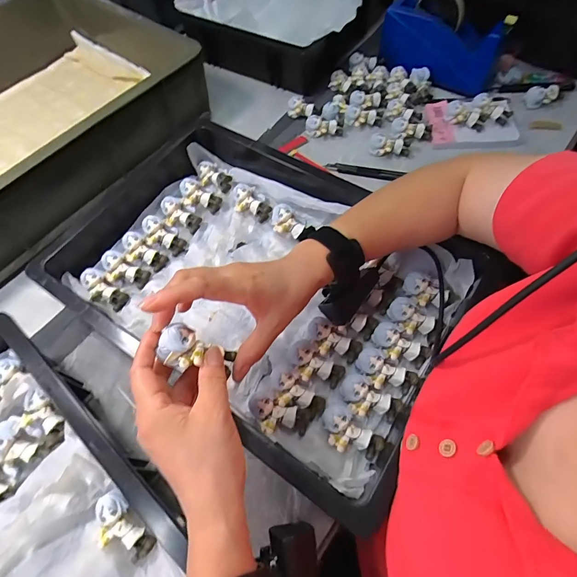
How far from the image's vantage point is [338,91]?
620 mm

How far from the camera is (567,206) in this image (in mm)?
252

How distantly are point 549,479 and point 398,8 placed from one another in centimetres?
62.9

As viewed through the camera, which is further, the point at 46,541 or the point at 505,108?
the point at 505,108

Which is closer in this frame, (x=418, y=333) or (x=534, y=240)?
(x=534, y=240)

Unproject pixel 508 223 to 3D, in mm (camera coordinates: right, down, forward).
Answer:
(187, -55, 308)

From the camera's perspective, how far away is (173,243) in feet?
1.621

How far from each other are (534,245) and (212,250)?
1.190 ft

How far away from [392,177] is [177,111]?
356mm

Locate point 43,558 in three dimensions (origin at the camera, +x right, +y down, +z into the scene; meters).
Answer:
(-0.217, 0.239, 0.322)

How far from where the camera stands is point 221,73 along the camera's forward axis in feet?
2.147

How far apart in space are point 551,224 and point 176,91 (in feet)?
1.700

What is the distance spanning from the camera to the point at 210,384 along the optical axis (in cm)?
26.7

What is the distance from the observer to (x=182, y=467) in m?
0.226

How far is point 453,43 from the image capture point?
0.528 meters

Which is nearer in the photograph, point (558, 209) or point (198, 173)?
point (558, 209)

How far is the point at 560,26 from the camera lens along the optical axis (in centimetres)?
55.0

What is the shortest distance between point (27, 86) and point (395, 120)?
67.0 cm

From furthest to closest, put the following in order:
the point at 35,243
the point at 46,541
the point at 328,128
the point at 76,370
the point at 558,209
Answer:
the point at 328,128 → the point at 35,243 → the point at 76,370 → the point at 46,541 → the point at 558,209

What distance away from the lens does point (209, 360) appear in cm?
28.2

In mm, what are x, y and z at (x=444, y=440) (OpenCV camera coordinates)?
(107, 104, 248)

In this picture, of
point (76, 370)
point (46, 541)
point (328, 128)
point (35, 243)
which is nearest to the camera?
point (46, 541)

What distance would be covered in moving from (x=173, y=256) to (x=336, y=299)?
243 millimetres
